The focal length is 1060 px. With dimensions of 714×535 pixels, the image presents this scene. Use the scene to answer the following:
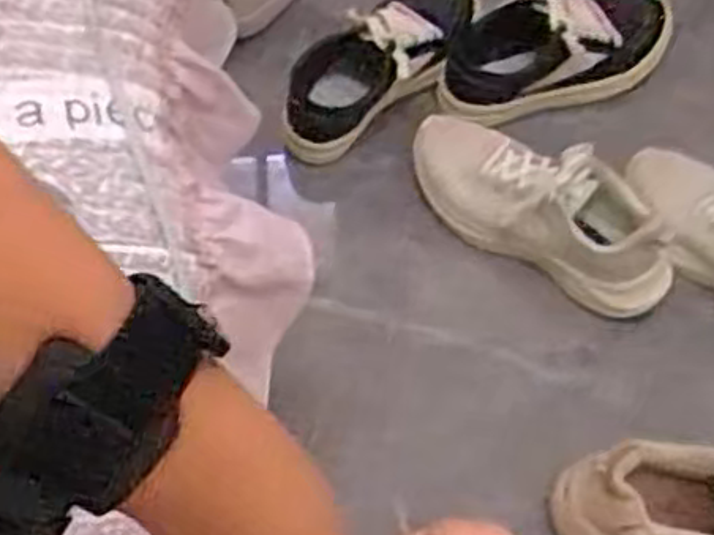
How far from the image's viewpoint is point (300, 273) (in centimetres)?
53.3

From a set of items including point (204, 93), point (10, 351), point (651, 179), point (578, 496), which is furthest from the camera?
point (651, 179)

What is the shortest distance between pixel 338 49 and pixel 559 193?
0.255 m

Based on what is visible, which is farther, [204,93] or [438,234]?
[438,234]

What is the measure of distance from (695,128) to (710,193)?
0.212m

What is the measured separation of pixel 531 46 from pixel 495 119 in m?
0.078

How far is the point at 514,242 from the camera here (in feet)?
3.057

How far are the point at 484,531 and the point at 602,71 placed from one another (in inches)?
18.82

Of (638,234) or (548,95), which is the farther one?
(548,95)

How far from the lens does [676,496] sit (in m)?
0.804

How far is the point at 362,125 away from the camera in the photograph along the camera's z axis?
1.010 meters

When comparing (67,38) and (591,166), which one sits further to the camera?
(591,166)

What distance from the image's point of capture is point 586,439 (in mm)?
865

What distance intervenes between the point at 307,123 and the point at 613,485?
0.444 metres

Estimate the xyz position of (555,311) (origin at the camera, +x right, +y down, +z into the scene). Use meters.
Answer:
(0.173, 0.038, 0.942)

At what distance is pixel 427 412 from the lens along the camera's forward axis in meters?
0.886

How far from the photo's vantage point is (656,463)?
811 mm

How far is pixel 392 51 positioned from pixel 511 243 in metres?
0.205

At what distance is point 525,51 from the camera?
40.97 inches

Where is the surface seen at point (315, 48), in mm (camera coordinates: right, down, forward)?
(-40, -208, 1001)

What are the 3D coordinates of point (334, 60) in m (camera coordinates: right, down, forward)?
(-0.022, -0.196, 1.002)

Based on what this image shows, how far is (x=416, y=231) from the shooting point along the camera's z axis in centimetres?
98.6

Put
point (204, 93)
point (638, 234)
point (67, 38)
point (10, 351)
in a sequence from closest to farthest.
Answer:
point (10, 351)
point (67, 38)
point (204, 93)
point (638, 234)
